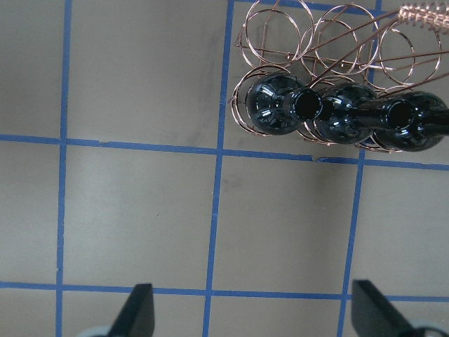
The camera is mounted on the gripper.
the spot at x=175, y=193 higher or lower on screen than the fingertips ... Higher.
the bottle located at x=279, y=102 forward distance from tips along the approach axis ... 7.2 inches.
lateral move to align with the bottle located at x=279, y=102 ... 1.6 inches right.
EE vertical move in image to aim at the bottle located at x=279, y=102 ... Up.
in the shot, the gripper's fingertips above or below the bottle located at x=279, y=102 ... Below.
